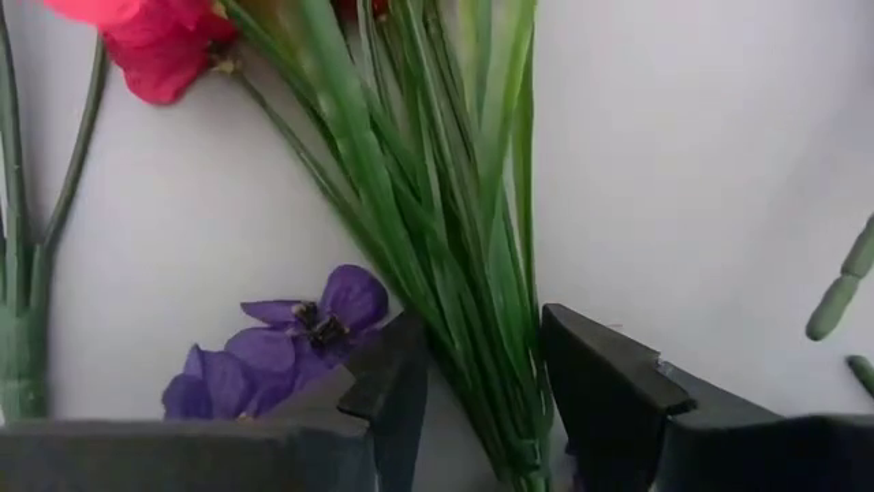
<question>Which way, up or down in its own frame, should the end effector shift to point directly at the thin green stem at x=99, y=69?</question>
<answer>Up.</answer>
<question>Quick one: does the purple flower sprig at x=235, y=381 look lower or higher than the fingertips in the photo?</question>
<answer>Lower.</answer>
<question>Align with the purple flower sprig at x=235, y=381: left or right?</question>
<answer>left</answer>
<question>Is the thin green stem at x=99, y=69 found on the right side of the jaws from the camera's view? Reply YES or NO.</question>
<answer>NO.</answer>
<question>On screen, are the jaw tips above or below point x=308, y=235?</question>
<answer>Below.</answer>
